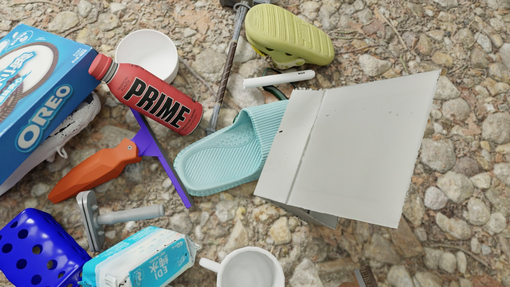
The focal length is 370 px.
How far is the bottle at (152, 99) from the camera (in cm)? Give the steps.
Opposite edges: (91, 63), (199, 122)
True size across the line of sight ≈ 19.0 cm
Apparent size = √((199 - 91)² + (122 - 63)²) = 123 px
Distance = focal length × true size / apparent size = 370 × 19.0 / 123 = 57.2 cm
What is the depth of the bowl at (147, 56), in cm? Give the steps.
Opposite edges: (118, 43), (178, 67)
True size across the line of sight ≈ 11.2 cm
Apparent size = √((178 - 118)² + (67 - 43)²) = 65 px
Distance = focal length × true size / apparent size = 370 × 11.2 / 65 = 63.8 cm
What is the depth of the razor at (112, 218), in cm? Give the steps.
Opposite edges: (81, 214), (164, 214)
True size across the line of sight ≈ 12.5 cm
Apparent size = 164 - 81 = 83 px
Distance = focal length × true size / apparent size = 370 × 12.5 / 83 = 55.7 cm
